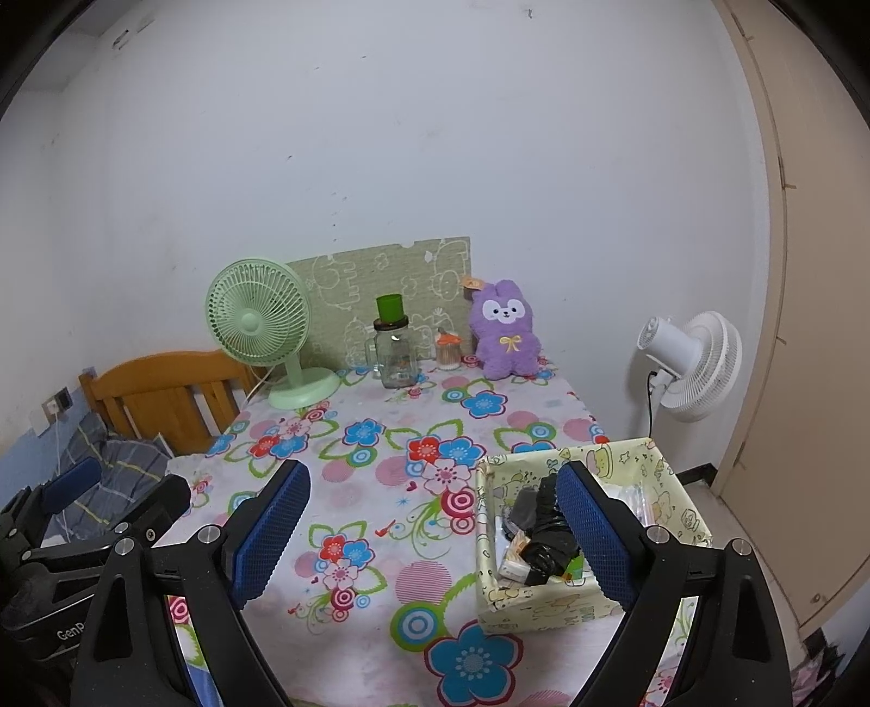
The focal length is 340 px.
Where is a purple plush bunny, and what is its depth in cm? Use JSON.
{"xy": [499, 317], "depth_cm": 67.1}
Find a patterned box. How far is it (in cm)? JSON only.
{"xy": [626, 462], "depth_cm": 30.8}
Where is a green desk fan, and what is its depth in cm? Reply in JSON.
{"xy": [258, 312], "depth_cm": 52.6}
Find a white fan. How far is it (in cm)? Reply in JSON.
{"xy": [699, 357], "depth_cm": 60.0}
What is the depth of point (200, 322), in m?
0.75
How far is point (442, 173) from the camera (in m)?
0.64
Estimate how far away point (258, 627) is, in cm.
23.6
